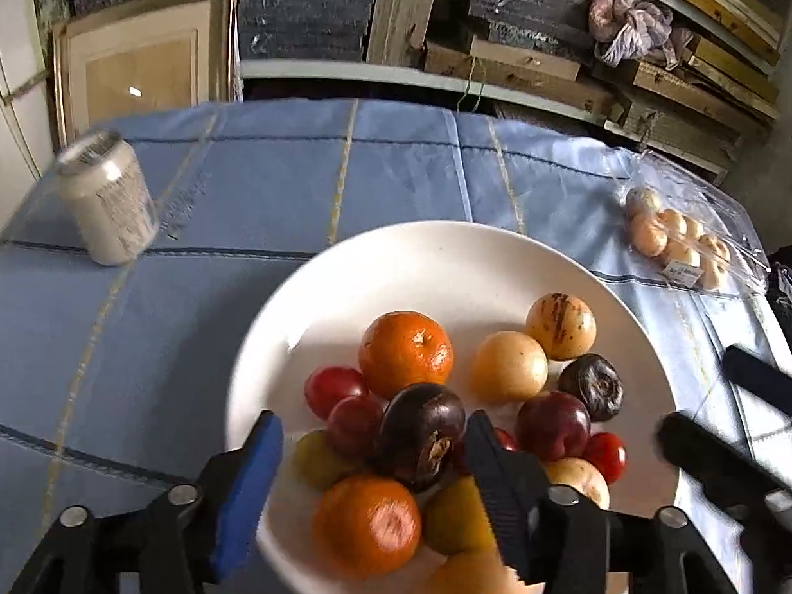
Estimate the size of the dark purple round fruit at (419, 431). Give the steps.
Physical span ~ 4.1 cm
Endpoints: (394, 477), (444, 386)
Span in the image = sqrt((444 - 394)**2 + (477 - 386)**2) = 104 px
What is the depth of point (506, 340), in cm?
20.5
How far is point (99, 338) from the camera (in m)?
0.219
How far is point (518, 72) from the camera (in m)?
0.951
